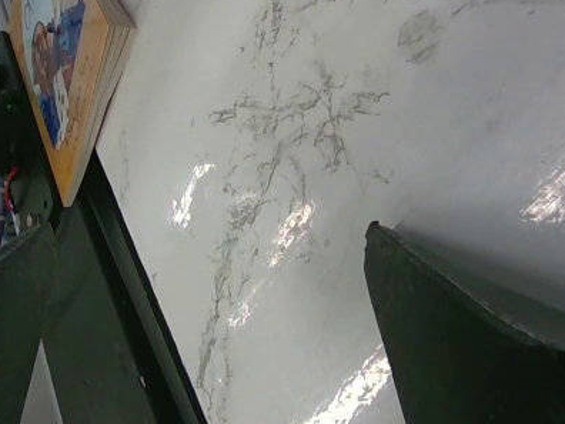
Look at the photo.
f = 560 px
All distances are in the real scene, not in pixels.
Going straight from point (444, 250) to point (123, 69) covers 19.8cm.
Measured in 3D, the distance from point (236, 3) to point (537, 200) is 12.8cm.
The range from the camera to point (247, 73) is 19.8cm.
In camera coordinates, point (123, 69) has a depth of 27.5cm.
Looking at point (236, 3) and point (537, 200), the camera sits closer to point (537, 200).
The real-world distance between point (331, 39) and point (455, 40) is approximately 4.2cm.
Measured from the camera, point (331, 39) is 16.6cm away.
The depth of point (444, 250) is 14.3cm.
